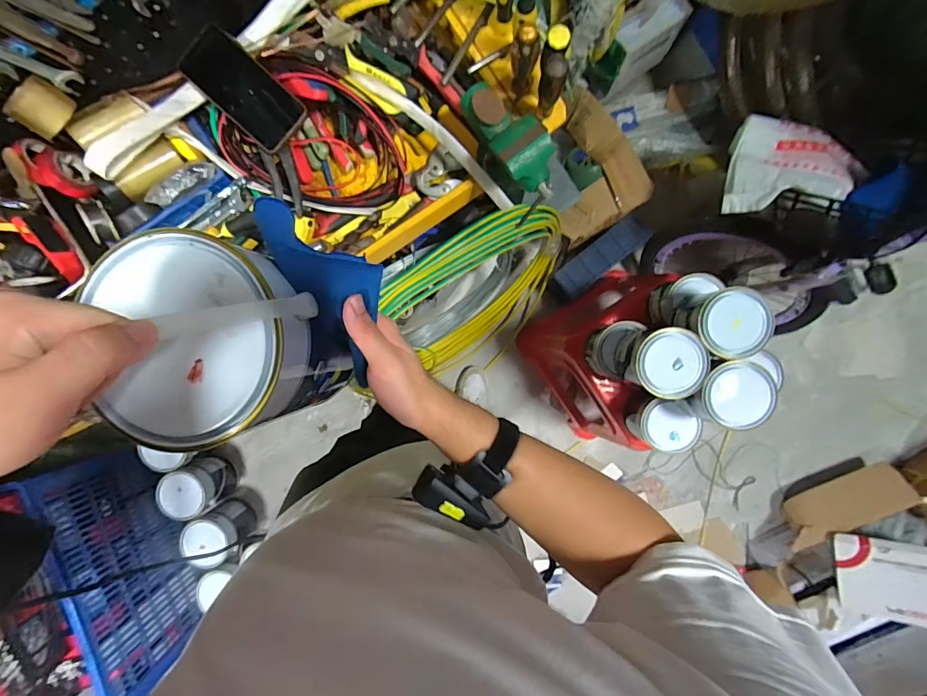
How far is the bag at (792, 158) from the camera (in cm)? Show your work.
Edge pixels: (726, 170), (863, 169)
Actual size: about 24.2 cm
Size in the image = sqrt((863 - 726)^2 + (170 - 169)^2) = 137 px
Focal length: about 420 px
Depth = focal length * actual size / size in the image = 420 * 24.2 / 137 = 74.2 cm
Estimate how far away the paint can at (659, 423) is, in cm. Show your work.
Edge pixels: (627, 426), (702, 426)
Actual size: about 14.2 cm
Size in the image = 702 - 627 = 75 px
Depth = focal length * actual size / size in the image = 420 * 14.2 / 75 = 79.5 cm
